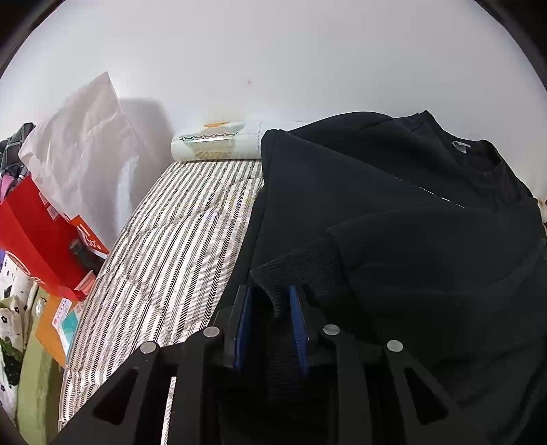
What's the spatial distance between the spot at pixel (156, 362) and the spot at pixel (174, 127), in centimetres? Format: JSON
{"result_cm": 31.4}
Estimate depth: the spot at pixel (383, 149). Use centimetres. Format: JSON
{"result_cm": 18.9}
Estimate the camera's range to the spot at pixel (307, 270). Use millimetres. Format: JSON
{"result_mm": 117}
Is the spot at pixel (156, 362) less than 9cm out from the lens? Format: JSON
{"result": true}
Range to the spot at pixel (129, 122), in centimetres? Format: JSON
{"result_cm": 21.7}
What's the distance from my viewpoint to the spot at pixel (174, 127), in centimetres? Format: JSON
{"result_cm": 26.6}
